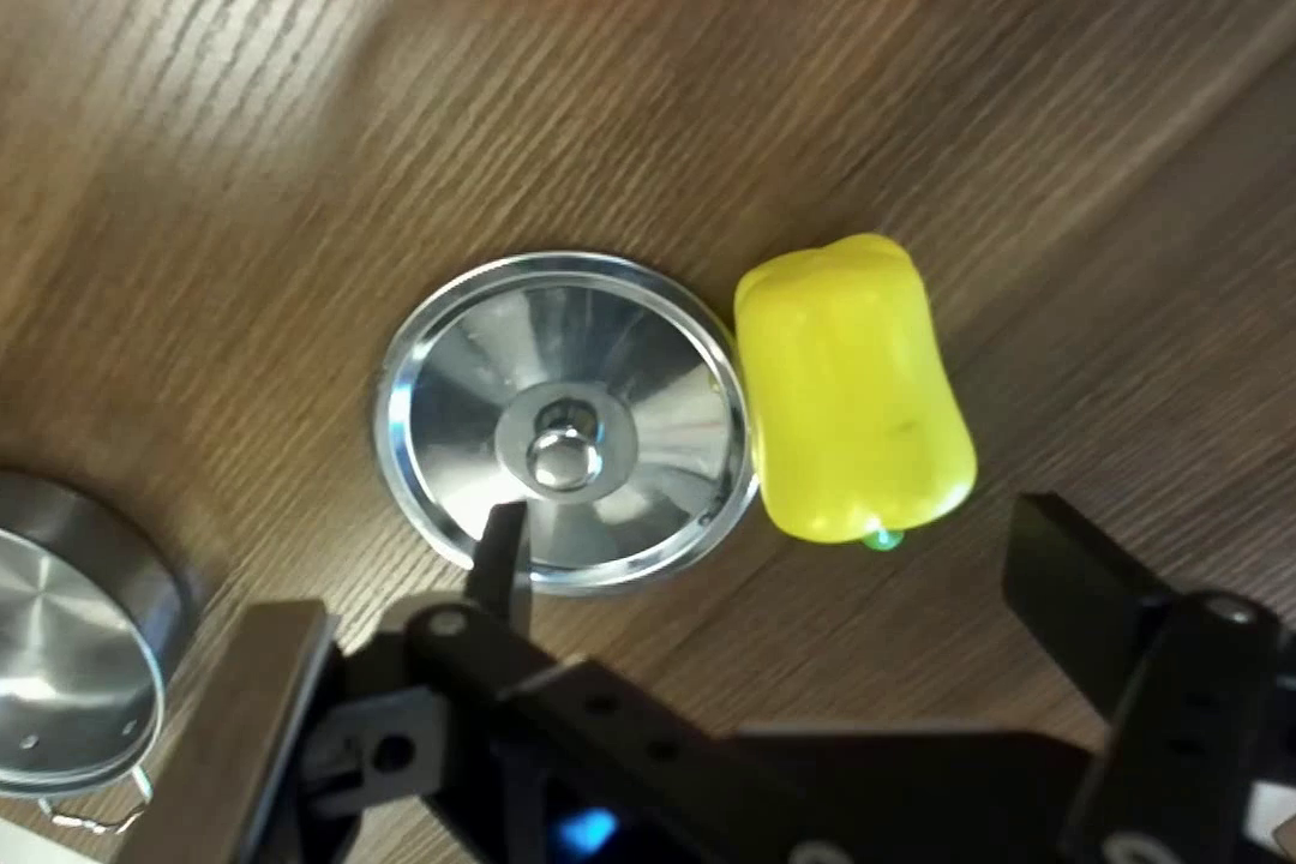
<question>What gripper opening do I need for the yellow bell pepper?
[A] 2.3 centimeters
[B] 1.3 centimeters
[C] 4.2 centimeters
[D] 7.6 centimeters</question>
<answer>C</answer>
<question>Looking at this picture, how long is the yellow bell pepper?
[A] 9.5 centimeters
[B] 13.9 centimeters
[C] 6.5 centimeters
[D] 4.4 centimeters</question>
<answer>C</answer>
